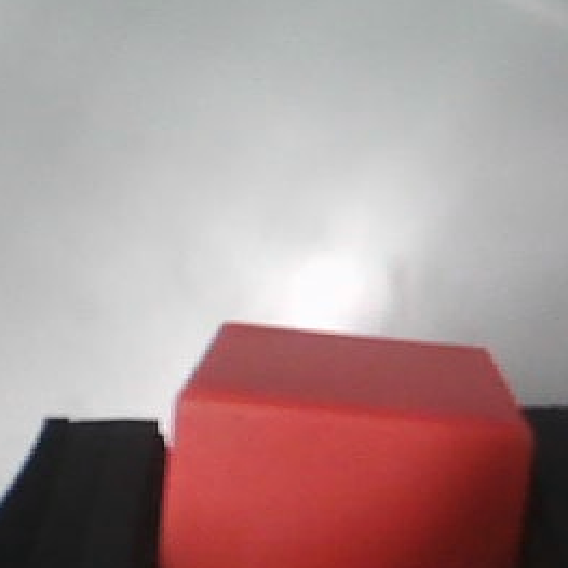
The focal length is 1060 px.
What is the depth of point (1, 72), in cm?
25.5
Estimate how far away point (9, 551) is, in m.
0.089
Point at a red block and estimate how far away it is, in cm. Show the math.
Pixel: (346, 497)
Edge pixels: (164, 527), (516, 561)
Apparent size = sqrt((516 - 164)**2 + (561 - 527)**2) = 354 px
Actual size ~ 3.1 cm
Depth = focal length * actual size / apparent size = 1060 * 3.1 / 354 = 9.3 cm
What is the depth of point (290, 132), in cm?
23.7
